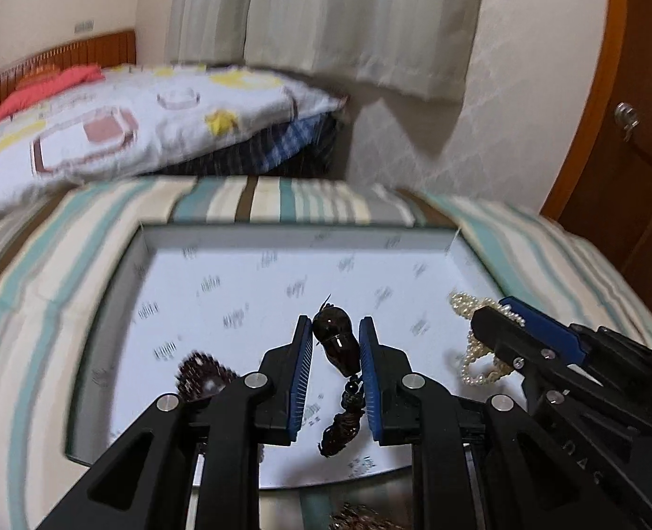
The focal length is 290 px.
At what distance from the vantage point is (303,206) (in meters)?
0.334

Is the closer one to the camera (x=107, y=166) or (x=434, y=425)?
(x=434, y=425)

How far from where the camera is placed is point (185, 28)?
3.093 feet

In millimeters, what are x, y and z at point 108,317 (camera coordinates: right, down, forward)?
(-161, 40, 169)

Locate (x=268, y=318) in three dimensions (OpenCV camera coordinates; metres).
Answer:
(-0.045, 0.042, 0.218)

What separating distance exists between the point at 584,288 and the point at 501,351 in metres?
0.376

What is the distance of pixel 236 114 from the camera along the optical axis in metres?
0.624

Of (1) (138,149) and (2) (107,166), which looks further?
(1) (138,149)

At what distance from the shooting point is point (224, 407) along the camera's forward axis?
0.228 feet

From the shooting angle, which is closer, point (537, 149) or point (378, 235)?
point (378, 235)

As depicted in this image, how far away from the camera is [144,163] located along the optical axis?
0.476 meters

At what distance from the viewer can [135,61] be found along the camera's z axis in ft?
5.224

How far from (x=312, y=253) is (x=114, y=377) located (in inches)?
8.22

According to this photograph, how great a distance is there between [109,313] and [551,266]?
1.717ft

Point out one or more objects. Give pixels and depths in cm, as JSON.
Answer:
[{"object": "tray", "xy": [157, 252], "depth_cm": 24.9}]

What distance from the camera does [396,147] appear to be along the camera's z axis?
2.848 feet

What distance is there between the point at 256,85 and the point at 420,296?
821 millimetres

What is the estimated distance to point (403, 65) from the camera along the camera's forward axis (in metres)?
0.641
